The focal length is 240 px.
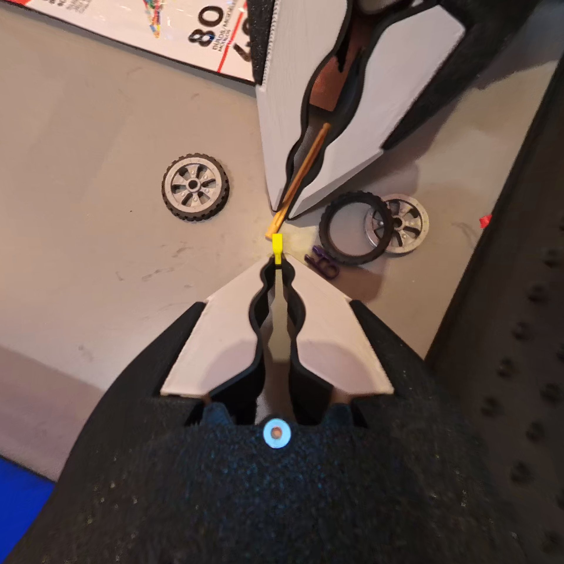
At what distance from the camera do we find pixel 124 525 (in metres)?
0.040

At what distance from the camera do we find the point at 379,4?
0.092 meters

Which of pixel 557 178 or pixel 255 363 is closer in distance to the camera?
pixel 255 363

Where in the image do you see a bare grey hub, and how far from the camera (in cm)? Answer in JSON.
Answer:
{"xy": [399, 224], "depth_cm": 15.3}

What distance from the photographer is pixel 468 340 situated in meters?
0.130

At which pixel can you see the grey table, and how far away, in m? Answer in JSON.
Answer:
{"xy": [91, 152], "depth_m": 0.171}

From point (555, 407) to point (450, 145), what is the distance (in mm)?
162

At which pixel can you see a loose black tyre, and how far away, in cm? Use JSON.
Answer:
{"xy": [354, 228], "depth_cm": 15.6}

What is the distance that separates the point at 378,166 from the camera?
0.523 ft

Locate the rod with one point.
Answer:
[300, 175]

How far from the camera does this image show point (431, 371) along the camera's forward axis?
135 mm

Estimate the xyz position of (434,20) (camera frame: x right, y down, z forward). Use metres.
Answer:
(0.050, -0.086, 0.078)

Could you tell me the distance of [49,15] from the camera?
180 mm

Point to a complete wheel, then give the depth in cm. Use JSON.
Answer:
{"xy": [195, 186], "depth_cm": 16.3}

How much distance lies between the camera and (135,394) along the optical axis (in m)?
0.063

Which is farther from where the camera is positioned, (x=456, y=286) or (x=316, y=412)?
(x=456, y=286)

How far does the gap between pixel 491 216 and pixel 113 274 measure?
0.820ft

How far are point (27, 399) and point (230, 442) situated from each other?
0.626 ft

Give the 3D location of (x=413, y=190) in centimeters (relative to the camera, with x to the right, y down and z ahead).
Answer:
(8.7, -6.0, 15.6)

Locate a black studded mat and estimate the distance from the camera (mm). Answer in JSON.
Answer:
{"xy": [518, 305], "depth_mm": 127}

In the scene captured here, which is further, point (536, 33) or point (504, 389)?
point (536, 33)

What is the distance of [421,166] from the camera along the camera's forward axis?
0.158 metres

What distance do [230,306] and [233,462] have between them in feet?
0.177
